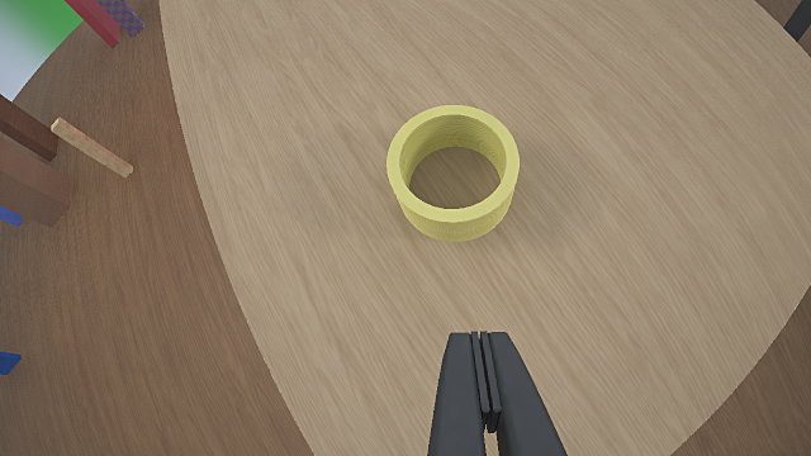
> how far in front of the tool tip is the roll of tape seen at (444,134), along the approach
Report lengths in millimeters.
215
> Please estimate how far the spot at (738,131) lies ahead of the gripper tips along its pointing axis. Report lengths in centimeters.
22.1
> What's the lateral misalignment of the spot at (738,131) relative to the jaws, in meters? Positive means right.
0.314
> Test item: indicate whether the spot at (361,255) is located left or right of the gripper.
left
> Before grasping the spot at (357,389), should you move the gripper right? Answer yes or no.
No
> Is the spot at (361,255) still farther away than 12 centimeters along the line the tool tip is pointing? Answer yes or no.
Yes
